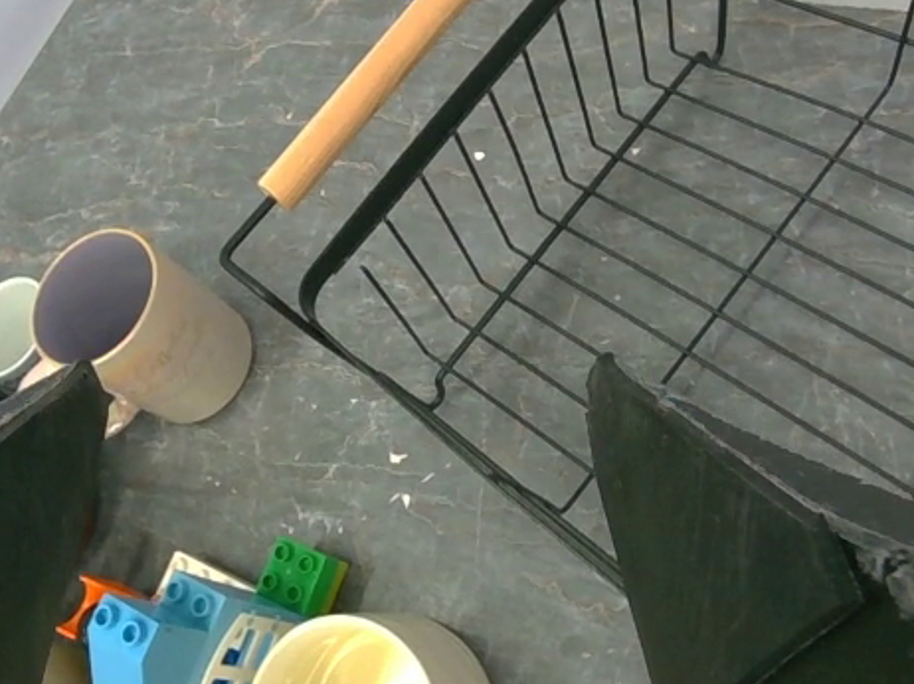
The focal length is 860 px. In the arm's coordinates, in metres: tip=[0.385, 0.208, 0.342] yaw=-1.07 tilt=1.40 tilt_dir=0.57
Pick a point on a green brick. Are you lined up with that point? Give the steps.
Green brick: pixel (301, 580)
Where the gripper would land if it went straight down: (596, 616)
Error right in the picture ≈ -0.142 m
Error up in the picture ≈ 0.020 m
Picture right, in the arm's axes = (cos(yaw), sin(yaw)) = (cos(-1.07), sin(-1.07)) = (0.480, -0.877)
Picture up, in the arm's axes = (-sin(yaw), cos(yaw)) = (0.877, 0.480)
Move = error right · picture right + error up · picture up = -0.142 · (0.480, -0.877) + 0.020 · (0.877, 0.480) = (-0.051, 0.134) m
New position = tip + move = (0.385, 0.208) + (-0.051, 0.134) = (0.334, 0.342) m
Length of the move = √((-0.051)² + 0.134²) = 0.143 m
Lined up (within 0.02 m)? 0.143 ≥ 0.02, so no
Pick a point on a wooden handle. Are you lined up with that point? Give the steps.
Wooden handle: pixel (335, 125)
Where the gripper would land if it went straight down: (596, 616)
Error right in the picture ≈ -0.054 m
Error up in the picture ≈ 0.168 m
Picture right, in the arm's axes = (cos(yaw), sin(yaw)) = (cos(-1.07), sin(-1.07)) = (0.480, -0.877)
Picture up, in the arm's axes = (-sin(yaw), cos(yaw)) = (0.877, 0.480)
Move = error right · picture right + error up · picture up = -0.054 · (0.480, -0.877) + 0.168 · (0.877, 0.480) = (0.121, 0.128) m
New position = tip + move = (0.385, 0.208) + (0.121, 0.128) = (0.506, 0.336) m
Length of the move = √(0.121² + 0.128²) = 0.176 m
Lined up (within 0.02 m)? 0.176 ≥ 0.02, so no
